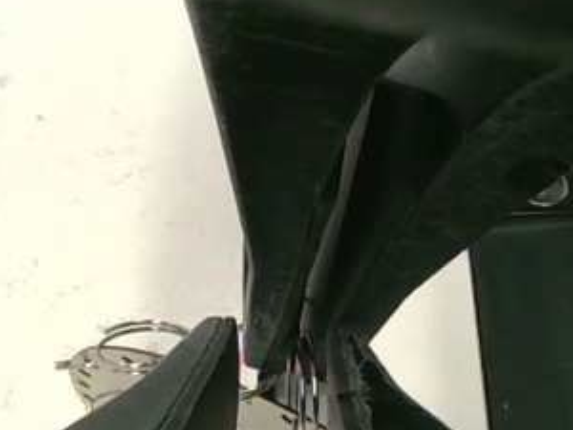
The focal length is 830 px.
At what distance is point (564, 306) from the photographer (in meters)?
0.44

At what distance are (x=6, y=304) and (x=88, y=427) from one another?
421mm

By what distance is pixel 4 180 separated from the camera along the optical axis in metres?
0.55

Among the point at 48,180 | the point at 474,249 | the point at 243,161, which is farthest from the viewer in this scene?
the point at 48,180

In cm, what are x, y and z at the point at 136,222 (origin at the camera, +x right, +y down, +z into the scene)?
(-9.2, 0.5, 51.5)

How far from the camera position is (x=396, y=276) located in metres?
0.14

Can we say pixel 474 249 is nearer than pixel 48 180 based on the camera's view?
Yes

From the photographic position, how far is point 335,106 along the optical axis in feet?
0.31

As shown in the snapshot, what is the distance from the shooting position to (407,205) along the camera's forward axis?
4.78 inches

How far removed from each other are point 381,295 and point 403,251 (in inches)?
0.58

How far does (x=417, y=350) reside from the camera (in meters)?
0.44

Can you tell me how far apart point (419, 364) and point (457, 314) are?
3.7cm

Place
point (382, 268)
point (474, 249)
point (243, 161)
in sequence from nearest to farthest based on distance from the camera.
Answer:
point (243, 161) < point (382, 268) < point (474, 249)

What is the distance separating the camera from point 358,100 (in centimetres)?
9.4

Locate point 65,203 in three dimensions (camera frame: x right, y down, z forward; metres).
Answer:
(-0.140, -0.007, 0.530)

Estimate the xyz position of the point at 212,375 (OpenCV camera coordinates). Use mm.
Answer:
(-10, 21, 110)

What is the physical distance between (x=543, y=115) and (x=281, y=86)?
0.099ft

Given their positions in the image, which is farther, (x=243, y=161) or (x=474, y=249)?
(x=474, y=249)

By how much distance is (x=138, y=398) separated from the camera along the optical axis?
0.322 feet

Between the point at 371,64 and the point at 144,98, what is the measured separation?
51.3 cm

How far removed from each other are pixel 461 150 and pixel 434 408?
33.7 centimetres

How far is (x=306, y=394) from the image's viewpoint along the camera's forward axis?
170 millimetres
